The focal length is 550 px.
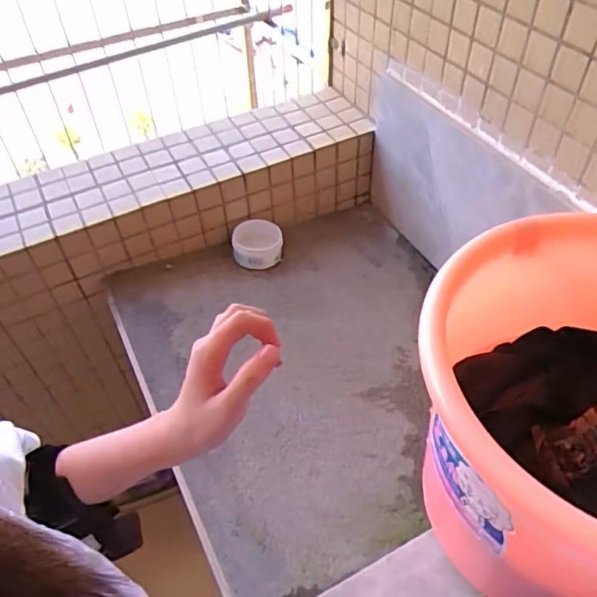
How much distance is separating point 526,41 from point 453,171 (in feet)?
0.909

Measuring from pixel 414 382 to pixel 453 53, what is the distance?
1.761 ft

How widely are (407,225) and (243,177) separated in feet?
1.238

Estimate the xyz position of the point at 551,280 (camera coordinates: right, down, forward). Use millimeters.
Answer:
(277, -20, 602)

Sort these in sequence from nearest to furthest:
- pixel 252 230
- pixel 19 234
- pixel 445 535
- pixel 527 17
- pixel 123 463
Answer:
pixel 123 463
pixel 445 535
pixel 527 17
pixel 19 234
pixel 252 230

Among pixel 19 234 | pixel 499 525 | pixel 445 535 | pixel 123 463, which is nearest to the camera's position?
pixel 123 463

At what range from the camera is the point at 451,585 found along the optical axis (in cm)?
60.8

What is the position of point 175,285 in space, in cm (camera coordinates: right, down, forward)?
(-23.8, -2.5, 106.6)

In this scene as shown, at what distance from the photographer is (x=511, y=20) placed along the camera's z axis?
74.7 cm

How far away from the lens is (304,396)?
34.69 inches

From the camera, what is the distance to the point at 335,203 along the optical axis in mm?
1239

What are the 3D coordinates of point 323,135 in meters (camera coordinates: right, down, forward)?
(0.052, -0.336, 1.137)

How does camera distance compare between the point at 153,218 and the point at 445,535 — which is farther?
the point at 153,218

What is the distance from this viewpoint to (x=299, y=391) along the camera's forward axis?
2.906ft

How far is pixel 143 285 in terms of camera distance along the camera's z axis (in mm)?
1067

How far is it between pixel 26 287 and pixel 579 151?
0.926m

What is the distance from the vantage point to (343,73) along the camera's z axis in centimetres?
122.8

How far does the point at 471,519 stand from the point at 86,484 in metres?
0.335

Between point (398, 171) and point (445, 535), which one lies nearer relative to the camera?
point (445, 535)

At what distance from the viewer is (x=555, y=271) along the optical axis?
0.593 m

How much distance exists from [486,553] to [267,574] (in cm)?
26.7

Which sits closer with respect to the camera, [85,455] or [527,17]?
[85,455]

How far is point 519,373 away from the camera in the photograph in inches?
23.90
